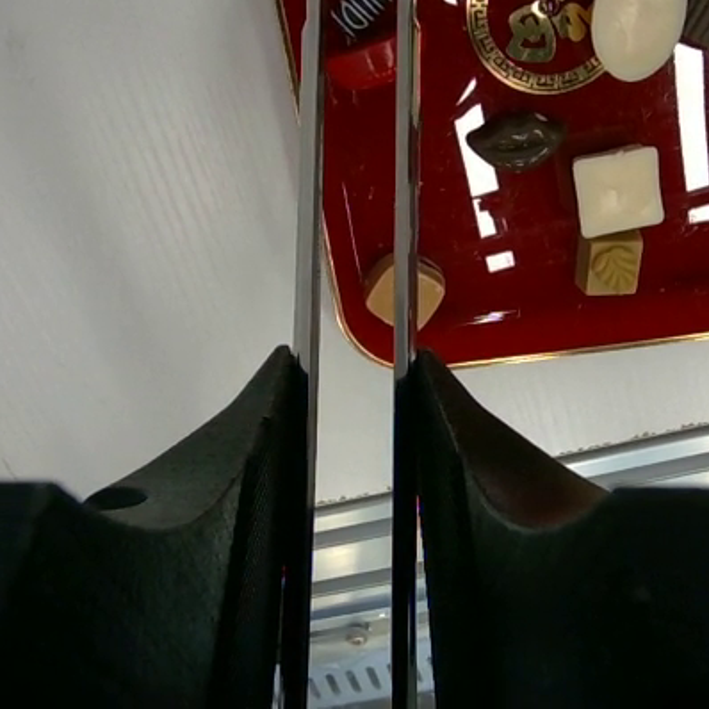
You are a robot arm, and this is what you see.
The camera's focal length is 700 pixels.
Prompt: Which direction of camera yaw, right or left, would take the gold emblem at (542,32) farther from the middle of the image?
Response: Left

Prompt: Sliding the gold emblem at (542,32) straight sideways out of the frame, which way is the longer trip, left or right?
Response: Left

